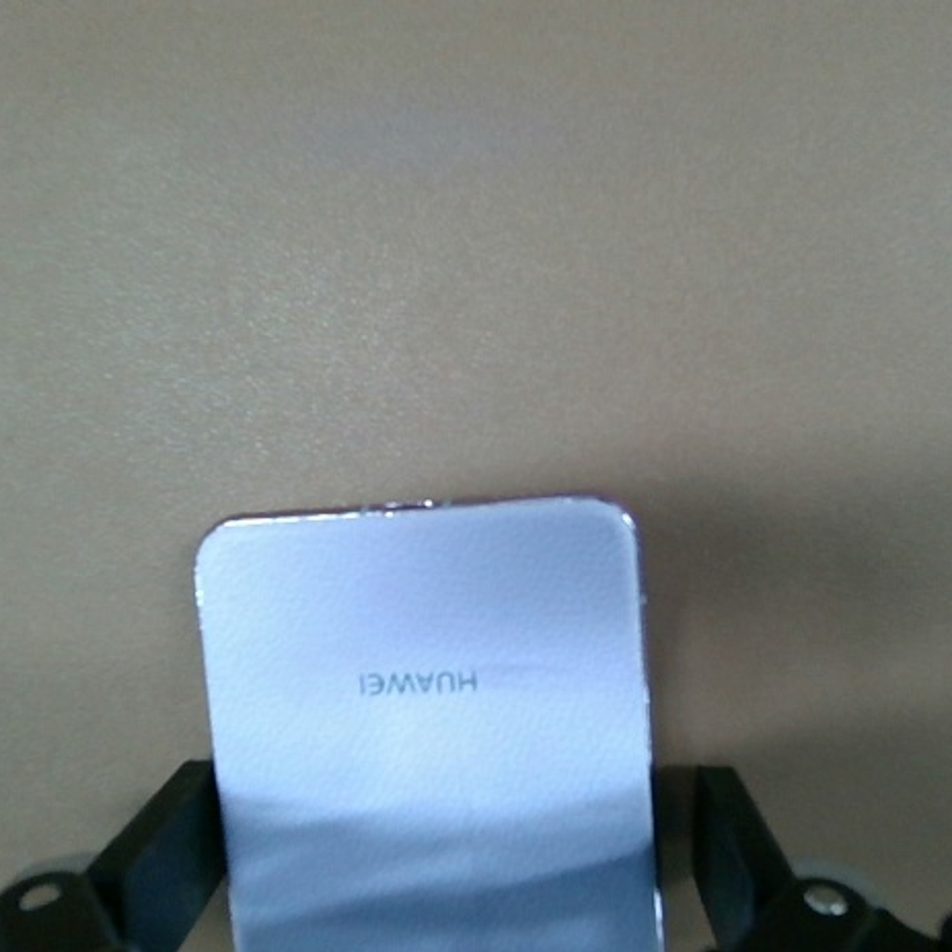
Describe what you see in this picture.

A pale bluish Huawei phone lies face down on a plain brownish surface, with its brand name appearing upside down. Black gripper jaws sit on either side of it at the bottom of the view. Soft shadows fall across the surface and the lower part of the phone.

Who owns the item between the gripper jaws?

The photo can't show that.

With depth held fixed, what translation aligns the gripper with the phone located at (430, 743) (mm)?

Adjust 5 millimeters left and 21 millimeters up.

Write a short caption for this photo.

Gripper jaws around a Huawei phone

